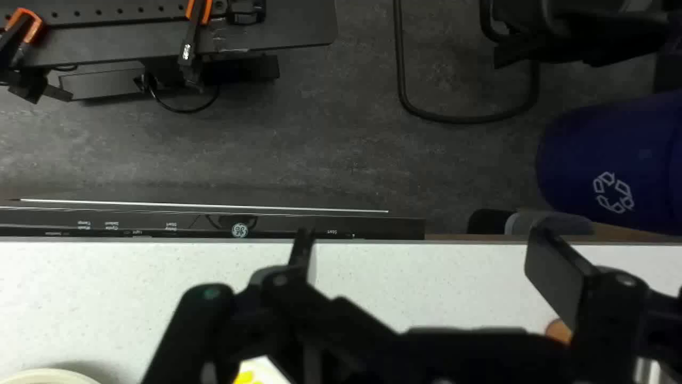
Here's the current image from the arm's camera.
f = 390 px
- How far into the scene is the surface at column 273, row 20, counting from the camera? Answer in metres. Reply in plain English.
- Relative to the camera, the surface at column 273, row 20 sits at a depth of 0.576 metres.
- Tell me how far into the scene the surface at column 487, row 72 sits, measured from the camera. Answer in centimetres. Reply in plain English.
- The camera is separated from the surface at column 487, row 72 by 150.6 centimetres.
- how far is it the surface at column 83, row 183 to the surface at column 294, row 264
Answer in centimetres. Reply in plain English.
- Measured in 3D, the distance from the surface at column 83, row 183 to the surface at column 294, row 264 is 135.6 centimetres.
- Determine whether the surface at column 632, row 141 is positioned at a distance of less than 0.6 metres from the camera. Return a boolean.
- false
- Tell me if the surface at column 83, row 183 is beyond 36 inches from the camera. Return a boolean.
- true
